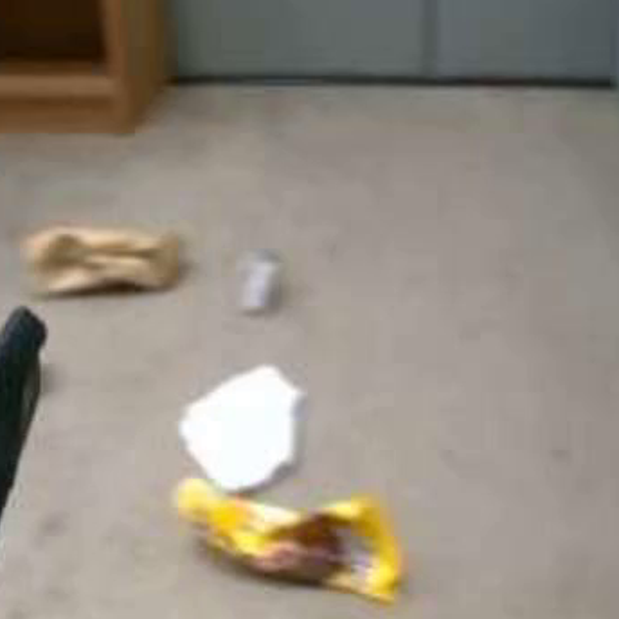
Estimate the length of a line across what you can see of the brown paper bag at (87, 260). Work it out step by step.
Actual size ≈ 19.3 cm
Edges: (24, 260), (182, 260)
Size in the image = 182 − 24 = 158 px
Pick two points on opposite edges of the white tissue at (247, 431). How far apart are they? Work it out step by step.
Actual size ≈ 13.4 cm
Edges: (196, 465), (304, 394)
Size in the image = √((304 − 196)² + (465 − 394)²) = 129 px
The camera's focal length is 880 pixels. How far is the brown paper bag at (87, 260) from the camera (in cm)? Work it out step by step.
Depth = focal length × actual size ÷ size in the image = 880 × 19.3 ÷ 158 = 107.5 cm
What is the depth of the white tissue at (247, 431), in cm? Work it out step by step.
Depth = focal length × actual size ÷ size in the image = 880 × 13.4 ÷ 129 = 91.4 cm
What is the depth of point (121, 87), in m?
1.549
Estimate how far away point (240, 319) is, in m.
1.045
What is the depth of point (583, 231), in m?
1.232
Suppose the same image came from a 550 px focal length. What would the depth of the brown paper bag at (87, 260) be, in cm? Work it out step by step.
Depth = focal length × actual size ÷ size in the image = 550 × 19.3 ÷ 158 = 67.2 cm
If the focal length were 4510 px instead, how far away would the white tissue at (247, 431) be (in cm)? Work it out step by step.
Depth = focal length × actual size ÷ size in the image = 4510 × 13.4 ÷ 129 = 468.5 cm
